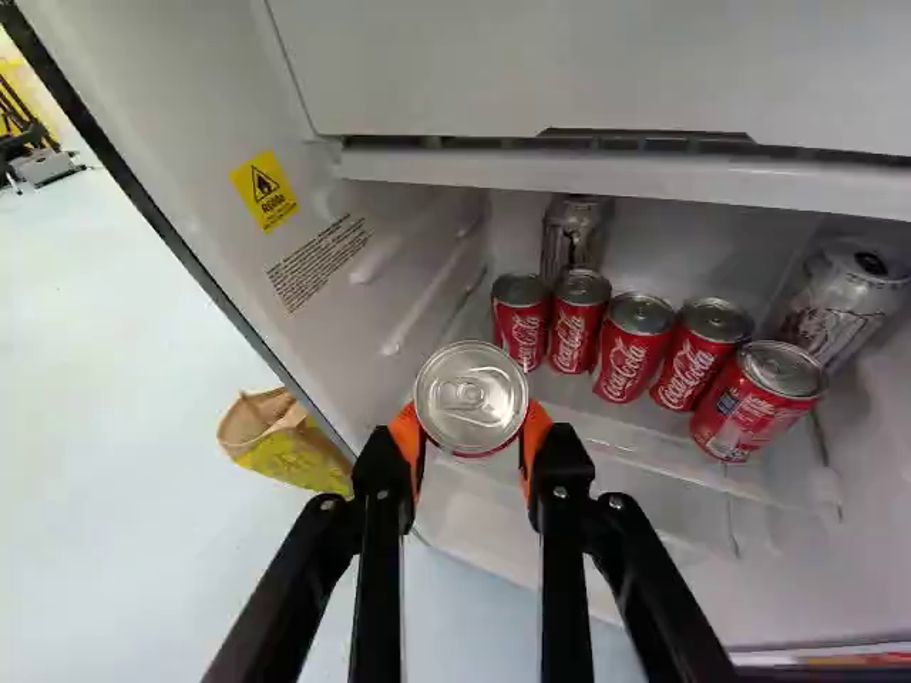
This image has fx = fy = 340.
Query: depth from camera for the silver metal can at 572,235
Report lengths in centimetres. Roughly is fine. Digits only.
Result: 34
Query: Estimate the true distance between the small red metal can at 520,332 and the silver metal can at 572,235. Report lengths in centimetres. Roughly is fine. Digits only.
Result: 11
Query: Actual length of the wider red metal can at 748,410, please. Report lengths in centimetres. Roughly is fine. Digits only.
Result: 11
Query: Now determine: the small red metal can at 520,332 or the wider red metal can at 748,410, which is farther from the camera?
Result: small red metal can
